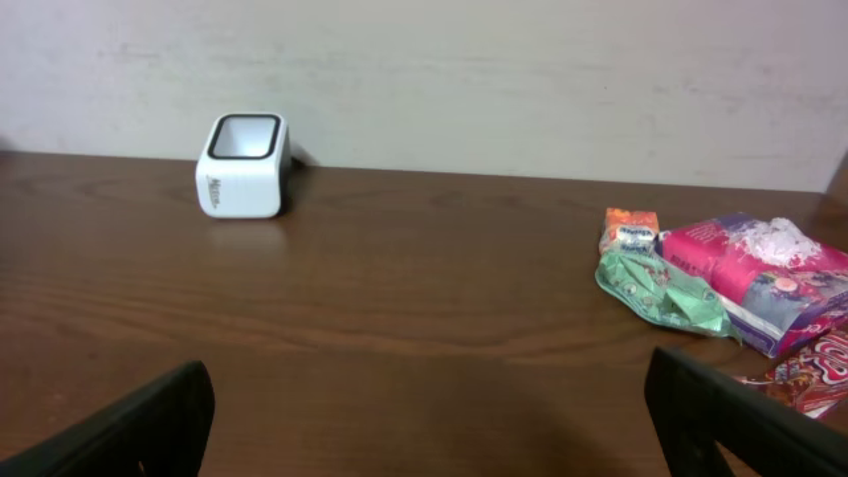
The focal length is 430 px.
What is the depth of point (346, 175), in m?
0.60
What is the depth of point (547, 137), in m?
0.59
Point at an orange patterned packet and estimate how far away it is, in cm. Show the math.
Location: (631, 227)
Endpoints: (604, 231), (657, 231)
Span in the image = 657 - 604 = 53 px
Actual span ≈ 5.0 cm
Distance = focal length · actual span / span in the image = 430 · 5.0 / 53 = 40.6 cm
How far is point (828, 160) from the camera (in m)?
0.59
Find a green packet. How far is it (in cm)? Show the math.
Location: (669, 297)
Endpoints: (656, 324), (683, 272)
Span in the image = √((683 - 656)² + (324 - 272)²) = 59 px
Actual span ≈ 4.7 cm
Distance = focal length · actual span / span in the image = 430 · 4.7 / 59 = 34.3 cm
